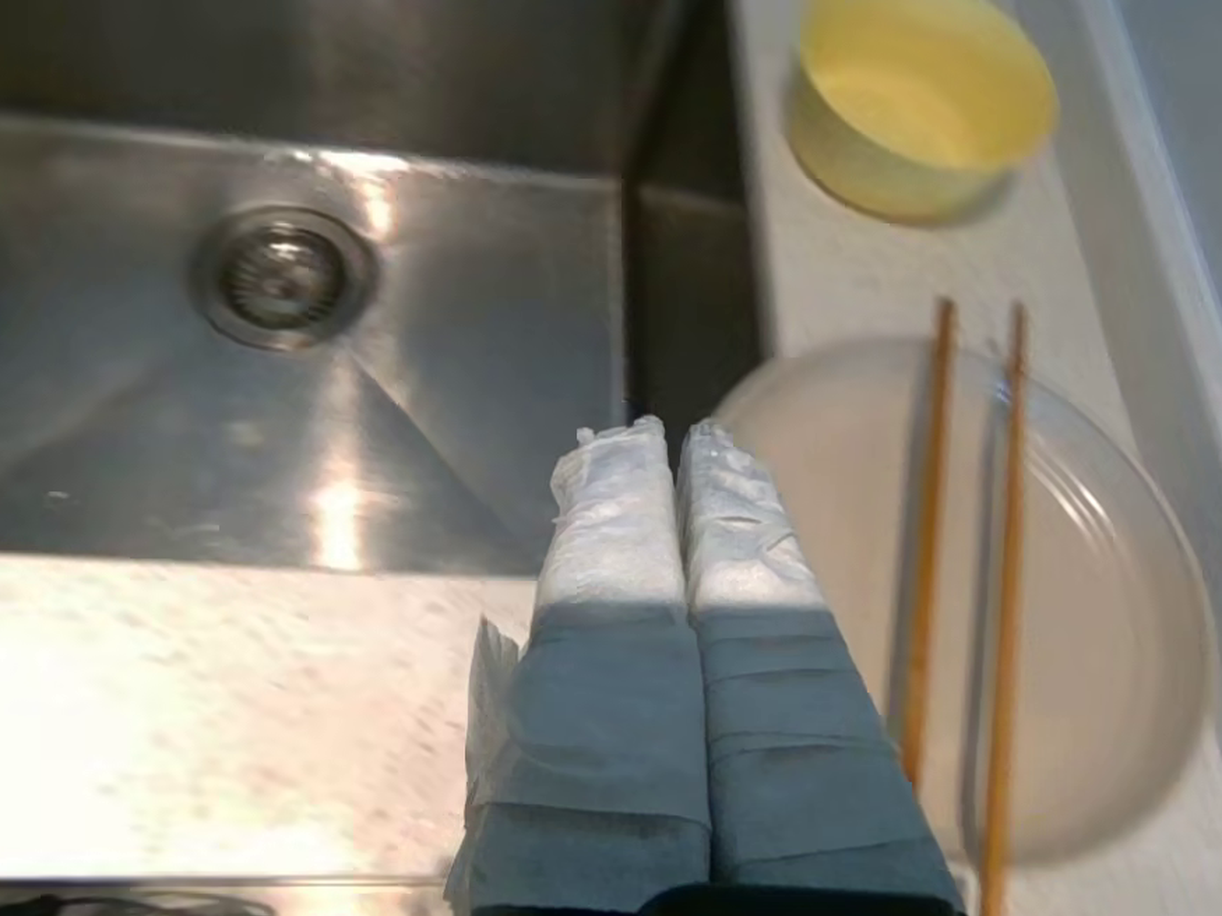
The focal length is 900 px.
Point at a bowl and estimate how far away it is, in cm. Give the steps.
Location: (912, 104)
Edge pixels: (786, 112), (1059, 112)
Apparent size = 1059 - 786 = 273 px
Real size ≈ 12.9 cm
Distance from the camera = focal length × real size / apparent size = 900 × 12.9 / 273 = 42.5 cm
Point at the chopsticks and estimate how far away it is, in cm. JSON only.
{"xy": [929, 581], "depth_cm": 32.9}
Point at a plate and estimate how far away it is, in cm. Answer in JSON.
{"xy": [1108, 616], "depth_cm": 34.0}
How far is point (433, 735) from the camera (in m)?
0.299
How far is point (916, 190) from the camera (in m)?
0.394
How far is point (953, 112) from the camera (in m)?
0.450
